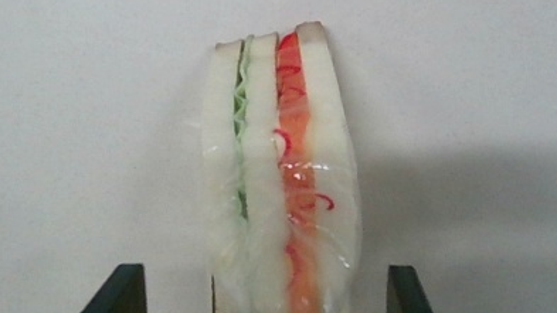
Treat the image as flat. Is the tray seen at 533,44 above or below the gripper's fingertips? above
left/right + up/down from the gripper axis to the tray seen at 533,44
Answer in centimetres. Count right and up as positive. 10.6, 6.7
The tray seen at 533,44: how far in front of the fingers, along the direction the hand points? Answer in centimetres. 7.8
